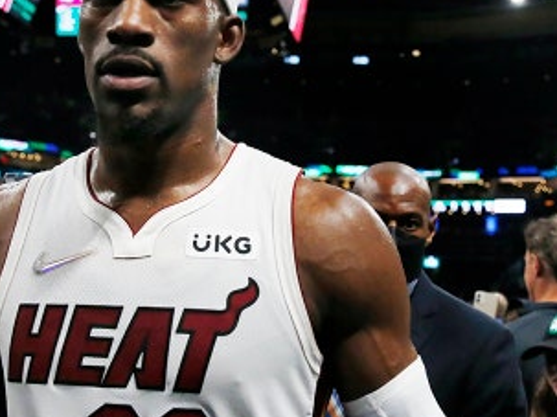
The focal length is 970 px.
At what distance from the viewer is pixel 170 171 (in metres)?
1.95

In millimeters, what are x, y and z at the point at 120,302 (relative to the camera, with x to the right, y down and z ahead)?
(-291, 173, 1777)

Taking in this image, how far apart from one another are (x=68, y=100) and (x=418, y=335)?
31851mm

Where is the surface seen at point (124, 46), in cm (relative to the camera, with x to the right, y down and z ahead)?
(-30, -31, 186)

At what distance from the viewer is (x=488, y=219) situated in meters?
30.9

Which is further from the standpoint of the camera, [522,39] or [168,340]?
[522,39]

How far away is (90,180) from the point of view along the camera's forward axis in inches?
78.9

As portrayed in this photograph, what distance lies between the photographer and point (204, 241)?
1.81 meters

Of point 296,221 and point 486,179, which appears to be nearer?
point 296,221

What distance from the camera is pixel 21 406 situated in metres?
1.81

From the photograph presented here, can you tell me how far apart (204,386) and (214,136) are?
555mm

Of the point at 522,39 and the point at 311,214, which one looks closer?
the point at 311,214

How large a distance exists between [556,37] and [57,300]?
28.0m

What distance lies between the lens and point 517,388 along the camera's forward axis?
9.82ft

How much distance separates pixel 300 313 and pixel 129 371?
1.07 feet

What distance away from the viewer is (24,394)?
5.91ft

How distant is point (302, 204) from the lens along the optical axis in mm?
1854

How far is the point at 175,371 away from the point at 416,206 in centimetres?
173

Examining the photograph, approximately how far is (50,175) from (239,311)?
585 millimetres

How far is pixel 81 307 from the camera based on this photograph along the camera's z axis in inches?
70.4

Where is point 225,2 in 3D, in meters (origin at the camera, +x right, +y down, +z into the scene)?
(-0.11, -0.43, 2.02)
